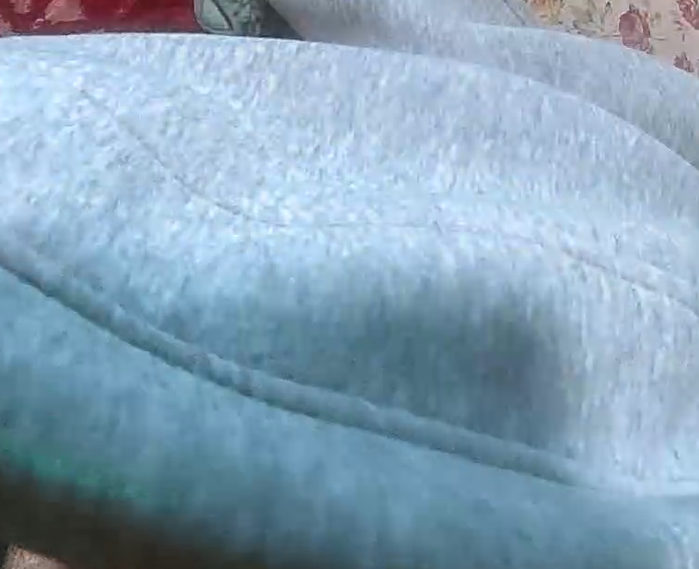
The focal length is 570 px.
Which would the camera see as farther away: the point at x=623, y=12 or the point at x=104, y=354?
The point at x=623, y=12.
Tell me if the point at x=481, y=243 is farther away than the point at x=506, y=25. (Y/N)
N.
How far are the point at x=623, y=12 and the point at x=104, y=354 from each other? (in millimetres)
378 millimetres.
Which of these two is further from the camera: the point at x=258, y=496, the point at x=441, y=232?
The point at x=441, y=232.
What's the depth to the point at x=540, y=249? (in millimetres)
98 millimetres.
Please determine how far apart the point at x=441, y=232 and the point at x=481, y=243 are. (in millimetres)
7 millimetres.
